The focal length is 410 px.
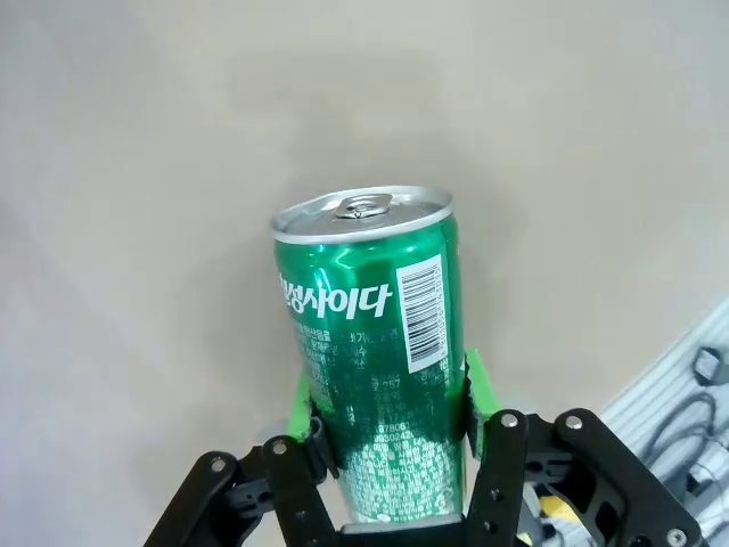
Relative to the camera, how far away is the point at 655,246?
0.647 feet

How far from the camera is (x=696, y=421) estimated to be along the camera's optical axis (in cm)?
47.5

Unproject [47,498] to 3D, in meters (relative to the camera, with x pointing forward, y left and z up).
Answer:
(0.214, 0.243, -0.167)

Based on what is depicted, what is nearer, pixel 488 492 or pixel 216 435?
pixel 488 492

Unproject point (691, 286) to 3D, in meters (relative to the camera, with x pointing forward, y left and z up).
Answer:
(0.212, -0.215, -0.004)

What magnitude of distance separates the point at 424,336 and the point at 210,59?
13.1cm

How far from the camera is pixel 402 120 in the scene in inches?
6.23

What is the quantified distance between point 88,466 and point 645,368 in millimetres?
374

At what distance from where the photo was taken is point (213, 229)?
0.165 meters

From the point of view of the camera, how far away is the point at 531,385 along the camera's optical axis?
8.62 inches

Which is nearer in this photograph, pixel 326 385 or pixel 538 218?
pixel 326 385

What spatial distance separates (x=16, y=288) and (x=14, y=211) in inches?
1.64

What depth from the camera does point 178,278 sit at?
0.171m

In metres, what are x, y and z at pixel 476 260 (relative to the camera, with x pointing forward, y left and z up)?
(0.186, -0.051, 0.009)

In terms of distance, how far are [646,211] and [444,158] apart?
123 mm

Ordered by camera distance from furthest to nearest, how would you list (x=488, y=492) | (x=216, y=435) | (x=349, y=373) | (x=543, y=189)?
1. (x=216, y=435)
2. (x=543, y=189)
3. (x=349, y=373)
4. (x=488, y=492)

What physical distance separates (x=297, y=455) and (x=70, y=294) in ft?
0.490

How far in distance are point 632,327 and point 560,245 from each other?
8.6 cm

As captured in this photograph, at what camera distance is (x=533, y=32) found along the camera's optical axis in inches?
5.82

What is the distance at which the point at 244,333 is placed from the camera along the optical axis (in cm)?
18.5

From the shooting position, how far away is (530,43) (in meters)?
0.150

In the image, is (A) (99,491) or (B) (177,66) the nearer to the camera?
(B) (177,66)

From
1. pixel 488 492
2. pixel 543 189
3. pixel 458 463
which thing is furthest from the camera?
pixel 543 189
